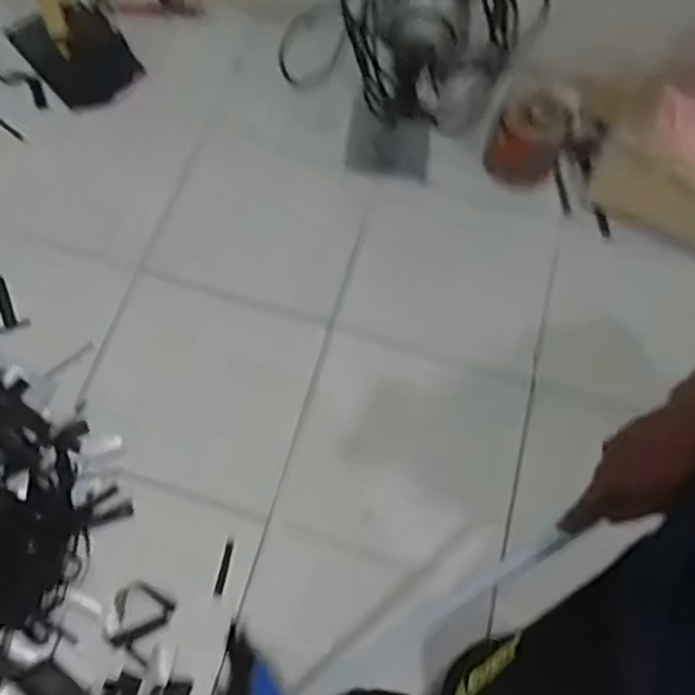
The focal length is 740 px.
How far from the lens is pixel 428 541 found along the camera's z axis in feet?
4.208

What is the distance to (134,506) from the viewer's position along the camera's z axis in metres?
1.268

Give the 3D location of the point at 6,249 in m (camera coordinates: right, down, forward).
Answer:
(-0.706, -0.203, 1.468)

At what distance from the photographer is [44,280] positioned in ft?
4.923

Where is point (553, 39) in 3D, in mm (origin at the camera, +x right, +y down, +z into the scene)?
(374, -564, 1386)

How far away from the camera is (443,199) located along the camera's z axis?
1.847 m

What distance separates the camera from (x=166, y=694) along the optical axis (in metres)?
1.141

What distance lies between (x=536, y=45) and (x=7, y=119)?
113.4 cm

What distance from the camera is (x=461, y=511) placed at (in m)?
1.274

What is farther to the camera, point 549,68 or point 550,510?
point 549,68

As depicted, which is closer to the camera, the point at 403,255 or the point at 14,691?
the point at 14,691

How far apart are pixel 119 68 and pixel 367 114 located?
65.7 centimetres

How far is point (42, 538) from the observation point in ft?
3.959

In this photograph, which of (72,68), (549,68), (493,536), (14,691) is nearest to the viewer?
(14,691)

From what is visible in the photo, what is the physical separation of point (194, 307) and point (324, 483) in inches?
17.99

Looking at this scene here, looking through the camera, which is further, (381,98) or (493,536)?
(381,98)

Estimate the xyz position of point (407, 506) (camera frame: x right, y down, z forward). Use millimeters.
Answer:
(100, 274, 1279)

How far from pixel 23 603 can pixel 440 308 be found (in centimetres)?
133.6

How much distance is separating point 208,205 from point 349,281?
445 millimetres

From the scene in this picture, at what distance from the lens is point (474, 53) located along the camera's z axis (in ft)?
4.506

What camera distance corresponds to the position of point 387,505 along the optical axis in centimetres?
127.7

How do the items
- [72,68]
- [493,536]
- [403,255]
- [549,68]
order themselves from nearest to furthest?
[493,536] < [549,68] < [72,68] < [403,255]

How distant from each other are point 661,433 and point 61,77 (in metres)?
1.688
